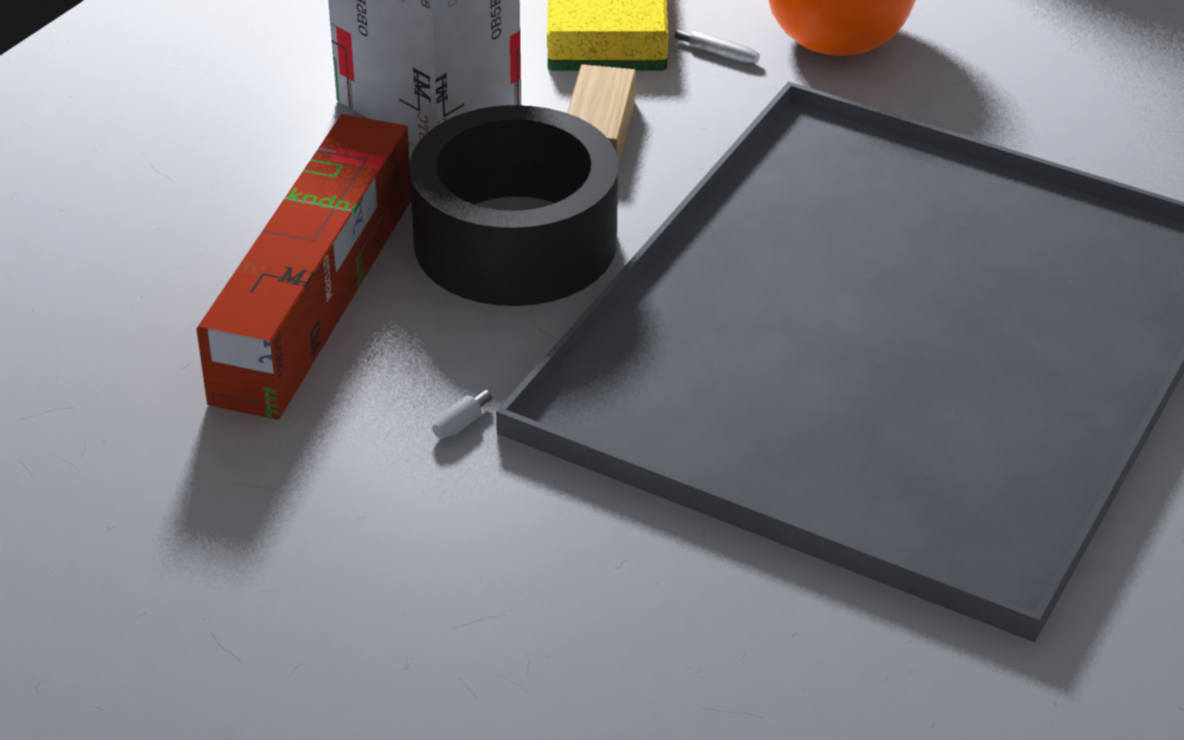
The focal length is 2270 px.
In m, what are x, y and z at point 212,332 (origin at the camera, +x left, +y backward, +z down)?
(0.170, -1.013, -0.017)

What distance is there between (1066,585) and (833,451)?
0.401 feet

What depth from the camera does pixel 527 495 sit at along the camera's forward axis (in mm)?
1002

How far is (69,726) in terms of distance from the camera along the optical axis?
901mm

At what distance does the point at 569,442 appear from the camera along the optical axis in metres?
1.01

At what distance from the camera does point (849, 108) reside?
1212 millimetres

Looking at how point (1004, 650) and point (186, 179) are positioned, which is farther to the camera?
point (186, 179)

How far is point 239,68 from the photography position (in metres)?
1.26

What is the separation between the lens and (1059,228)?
114.5 cm

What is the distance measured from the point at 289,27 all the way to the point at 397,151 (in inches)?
7.83

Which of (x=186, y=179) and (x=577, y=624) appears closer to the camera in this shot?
(x=577, y=624)

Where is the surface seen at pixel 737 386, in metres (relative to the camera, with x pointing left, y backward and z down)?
(-0.068, -1.053, 0.008)

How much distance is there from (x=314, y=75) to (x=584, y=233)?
0.793ft

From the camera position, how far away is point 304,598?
0.95m

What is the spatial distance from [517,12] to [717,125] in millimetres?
124

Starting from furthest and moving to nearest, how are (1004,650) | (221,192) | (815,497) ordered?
(221,192) > (815,497) > (1004,650)

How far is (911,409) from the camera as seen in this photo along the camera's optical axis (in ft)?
3.42
